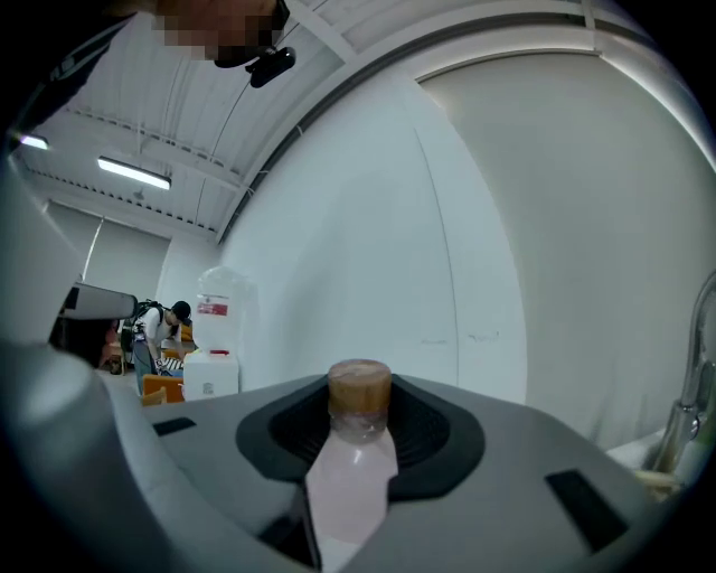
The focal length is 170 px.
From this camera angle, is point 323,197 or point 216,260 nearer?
point 323,197

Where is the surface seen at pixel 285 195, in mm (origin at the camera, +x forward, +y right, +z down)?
(901, -445, -545)

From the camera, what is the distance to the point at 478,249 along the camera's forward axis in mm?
232

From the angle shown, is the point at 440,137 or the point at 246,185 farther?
the point at 246,185

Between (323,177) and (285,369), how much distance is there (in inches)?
29.20

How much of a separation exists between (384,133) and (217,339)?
1.23 meters

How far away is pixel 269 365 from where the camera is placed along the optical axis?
0.57 m

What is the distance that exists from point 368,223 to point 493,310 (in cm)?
31.8

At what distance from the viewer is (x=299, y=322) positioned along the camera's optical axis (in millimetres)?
485

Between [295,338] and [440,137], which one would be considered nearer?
[440,137]

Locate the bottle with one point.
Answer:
(356,449)

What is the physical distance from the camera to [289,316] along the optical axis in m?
0.53

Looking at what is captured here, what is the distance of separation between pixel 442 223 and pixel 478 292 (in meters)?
0.14

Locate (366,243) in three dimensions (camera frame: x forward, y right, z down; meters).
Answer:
(0.385, 0.015, -0.098)

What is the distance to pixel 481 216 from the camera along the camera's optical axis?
0.24 meters

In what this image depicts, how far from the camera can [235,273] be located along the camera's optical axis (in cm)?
83.8

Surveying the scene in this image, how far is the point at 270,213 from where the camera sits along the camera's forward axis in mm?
1017

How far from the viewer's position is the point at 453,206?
270 millimetres
